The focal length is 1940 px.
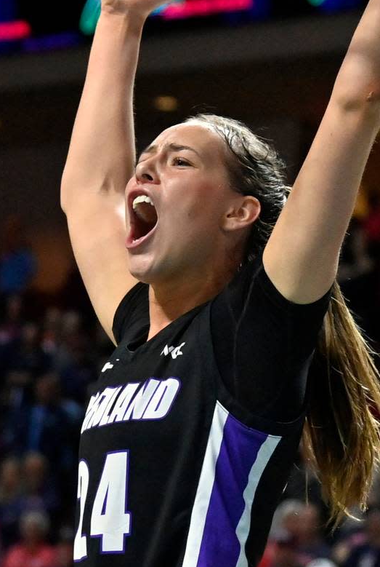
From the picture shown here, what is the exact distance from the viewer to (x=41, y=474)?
54.7ft

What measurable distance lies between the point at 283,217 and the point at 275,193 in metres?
0.41

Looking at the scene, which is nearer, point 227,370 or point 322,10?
point 227,370

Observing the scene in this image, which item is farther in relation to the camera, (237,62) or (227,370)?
(237,62)

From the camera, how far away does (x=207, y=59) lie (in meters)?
22.5

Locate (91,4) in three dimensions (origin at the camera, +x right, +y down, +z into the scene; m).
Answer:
(-1.19, -3.37, 23.34)

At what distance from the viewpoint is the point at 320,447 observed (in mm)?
3697

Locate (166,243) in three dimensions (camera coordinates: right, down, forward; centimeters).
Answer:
(-4, -7, 356)

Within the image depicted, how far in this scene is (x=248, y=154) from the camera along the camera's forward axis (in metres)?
3.70

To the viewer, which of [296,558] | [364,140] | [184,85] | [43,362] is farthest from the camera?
[184,85]

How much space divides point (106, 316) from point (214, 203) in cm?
55

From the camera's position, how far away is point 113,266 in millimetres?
4057

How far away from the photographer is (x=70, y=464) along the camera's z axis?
1766cm

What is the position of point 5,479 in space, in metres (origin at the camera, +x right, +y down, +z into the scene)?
(-1.57, 1.66, 16.68)

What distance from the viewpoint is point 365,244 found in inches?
789

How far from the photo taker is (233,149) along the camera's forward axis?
368 centimetres

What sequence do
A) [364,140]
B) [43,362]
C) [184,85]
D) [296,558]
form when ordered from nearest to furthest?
1. [364,140]
2. [296,558]
3. [43,362]
4. [184,85]

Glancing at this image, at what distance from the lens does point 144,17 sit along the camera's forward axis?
434 cm

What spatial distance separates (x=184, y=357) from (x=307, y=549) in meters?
10.3

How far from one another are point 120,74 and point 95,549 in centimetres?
128

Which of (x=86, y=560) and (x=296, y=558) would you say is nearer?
(x=86, y=560)

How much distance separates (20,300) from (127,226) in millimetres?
18551

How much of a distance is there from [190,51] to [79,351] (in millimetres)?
4688
